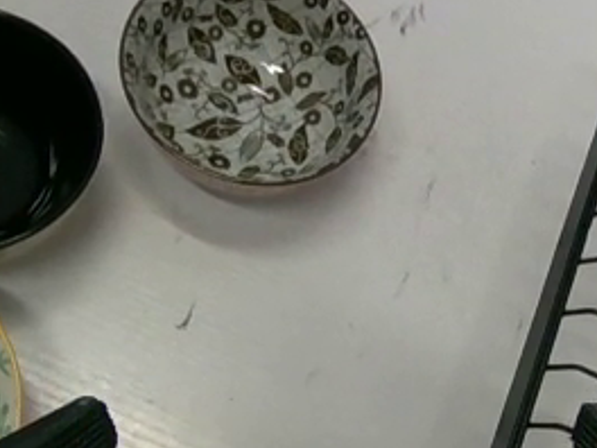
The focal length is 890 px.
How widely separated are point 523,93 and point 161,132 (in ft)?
0.711

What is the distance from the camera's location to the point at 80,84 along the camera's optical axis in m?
0.386

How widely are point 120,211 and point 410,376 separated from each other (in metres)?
0.158

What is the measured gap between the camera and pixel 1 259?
0.408m

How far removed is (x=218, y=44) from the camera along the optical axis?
1.485 ft

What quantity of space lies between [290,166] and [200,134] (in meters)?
0.046

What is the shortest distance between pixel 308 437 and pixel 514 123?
0.696 feet

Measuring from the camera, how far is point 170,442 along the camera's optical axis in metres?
0.387

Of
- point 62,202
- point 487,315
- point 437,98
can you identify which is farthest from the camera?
point 437,98

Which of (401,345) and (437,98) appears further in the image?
(437,98)

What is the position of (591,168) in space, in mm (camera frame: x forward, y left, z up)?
(338, -114, 21)

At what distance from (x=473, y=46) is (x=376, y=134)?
0.087 meters

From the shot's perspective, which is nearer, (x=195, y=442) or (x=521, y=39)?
(x=195, y=442)

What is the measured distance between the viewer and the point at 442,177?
0.467m

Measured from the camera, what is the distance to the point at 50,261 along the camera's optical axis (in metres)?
0.412

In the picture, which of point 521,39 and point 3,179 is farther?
point 521,39

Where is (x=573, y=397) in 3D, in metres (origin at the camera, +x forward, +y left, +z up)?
(0.431, -0.139, -0.087)

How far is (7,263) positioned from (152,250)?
6.4 cm

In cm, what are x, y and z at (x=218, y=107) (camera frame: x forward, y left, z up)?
(45.0, 3.9, 5.6)

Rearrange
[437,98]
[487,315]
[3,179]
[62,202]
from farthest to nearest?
[437,98] → [487,315] → [3,179] → [62,202]

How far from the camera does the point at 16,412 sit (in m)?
0.328

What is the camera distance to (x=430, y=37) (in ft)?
1.649

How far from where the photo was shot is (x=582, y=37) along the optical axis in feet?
1.719
